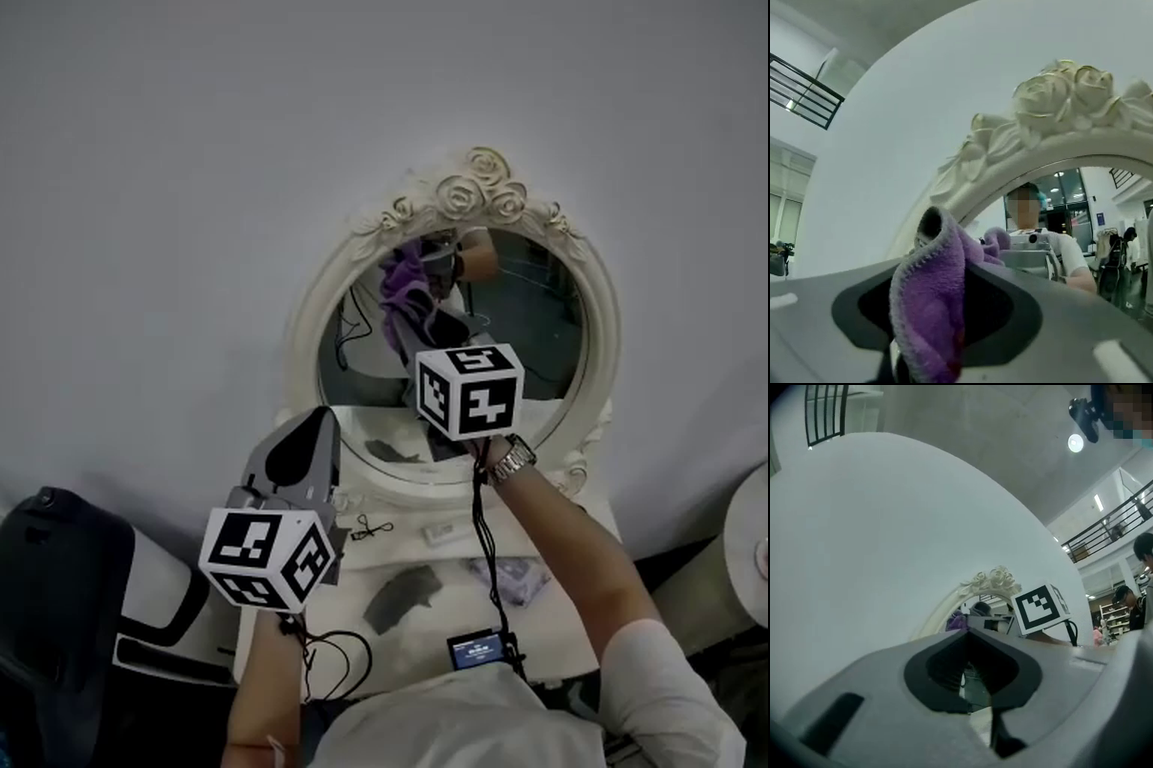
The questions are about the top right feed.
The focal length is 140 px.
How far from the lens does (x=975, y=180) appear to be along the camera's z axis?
140 mm

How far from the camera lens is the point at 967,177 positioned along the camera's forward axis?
0.14 metres

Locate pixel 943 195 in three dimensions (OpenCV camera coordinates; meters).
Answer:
(-0.019, 0.004, 0.147)

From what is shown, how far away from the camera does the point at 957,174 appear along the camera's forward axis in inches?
5.75

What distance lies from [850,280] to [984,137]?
0.15 meters

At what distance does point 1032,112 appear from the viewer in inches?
4.57

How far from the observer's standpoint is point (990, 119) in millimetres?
130

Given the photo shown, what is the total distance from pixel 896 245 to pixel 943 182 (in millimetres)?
98

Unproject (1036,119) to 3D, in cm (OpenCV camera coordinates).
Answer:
(6.8, -6.3, 11.7)

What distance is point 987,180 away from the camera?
0.456 ft

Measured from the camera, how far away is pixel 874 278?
0.06 m

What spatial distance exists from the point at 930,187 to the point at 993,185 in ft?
0.23

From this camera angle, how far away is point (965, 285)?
0.08 meters

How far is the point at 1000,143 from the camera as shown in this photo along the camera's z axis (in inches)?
5.12

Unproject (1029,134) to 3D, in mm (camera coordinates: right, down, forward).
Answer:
(62, -51, 122)
